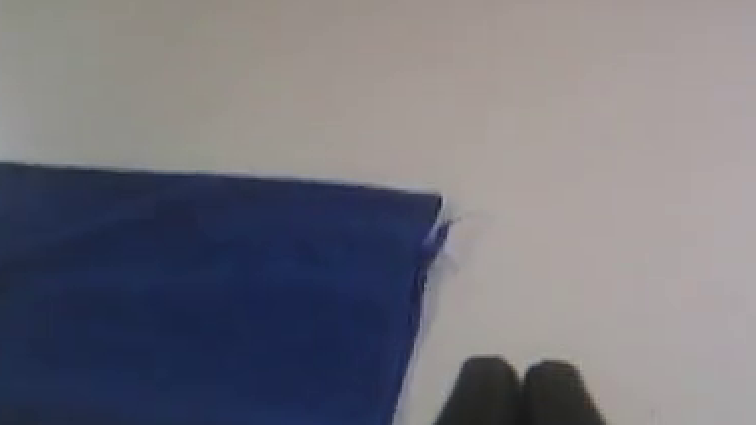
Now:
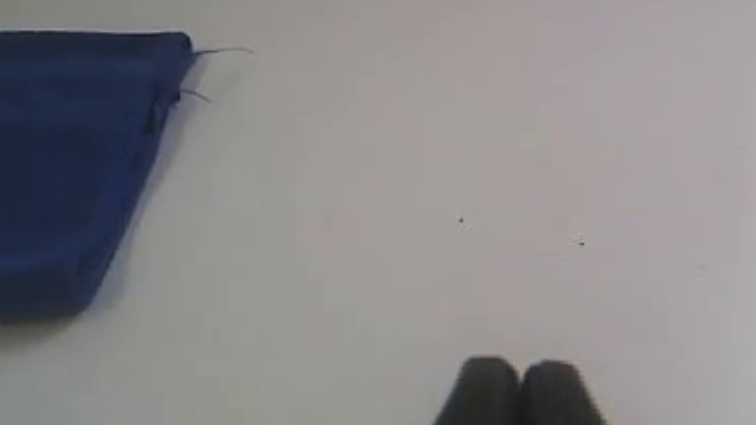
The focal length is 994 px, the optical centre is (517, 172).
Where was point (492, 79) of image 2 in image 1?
[683, 260]
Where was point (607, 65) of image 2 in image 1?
out of view
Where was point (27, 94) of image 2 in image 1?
[323, 251]
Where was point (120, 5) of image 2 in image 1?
[384, 148]
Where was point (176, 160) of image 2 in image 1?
[433, 325]
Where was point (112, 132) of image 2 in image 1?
[388, 301]
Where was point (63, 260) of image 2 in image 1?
out of view
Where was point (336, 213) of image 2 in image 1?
hidden
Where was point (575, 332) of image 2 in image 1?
out of view
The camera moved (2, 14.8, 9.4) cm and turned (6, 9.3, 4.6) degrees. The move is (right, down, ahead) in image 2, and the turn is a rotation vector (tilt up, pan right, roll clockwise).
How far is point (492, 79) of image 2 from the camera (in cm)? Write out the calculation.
Same point in image 1: (683, 260)
Lens distortion: small
Without the rotation = (683, 260) rotated by (-6, -9.3, -4.6) degrees = (532, 357)
Parallax in y = 357 − 79 = 278 px
Pixels from centre = 357 − 172 = 185 px
Depth = (focal length × move down − pixels from centre × move ahead) ÷ parallax = (994 × 14.8 − 185 × 9.4) ÷ 278 = (14711.2 − 1739) ÷ 278 = 12972.2 ÷ 278 = 46.7 cm
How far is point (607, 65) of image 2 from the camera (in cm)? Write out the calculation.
Same point in image 1: out of view, so can't triangulate
Estimated depth ≈ 48.0 cm
